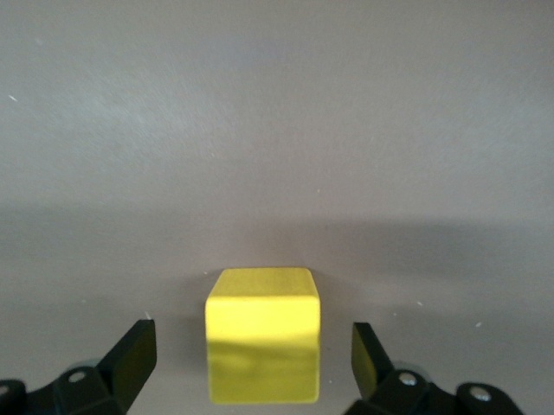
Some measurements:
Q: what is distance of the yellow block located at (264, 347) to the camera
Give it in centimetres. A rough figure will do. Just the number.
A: 14
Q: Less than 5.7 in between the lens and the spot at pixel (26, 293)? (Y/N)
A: N.
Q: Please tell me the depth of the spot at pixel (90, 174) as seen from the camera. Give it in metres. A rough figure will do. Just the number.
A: 0.19
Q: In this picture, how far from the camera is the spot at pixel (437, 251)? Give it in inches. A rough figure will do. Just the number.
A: 7
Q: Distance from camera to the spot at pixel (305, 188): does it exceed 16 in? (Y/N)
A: N.
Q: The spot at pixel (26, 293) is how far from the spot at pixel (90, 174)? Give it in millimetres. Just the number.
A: 83
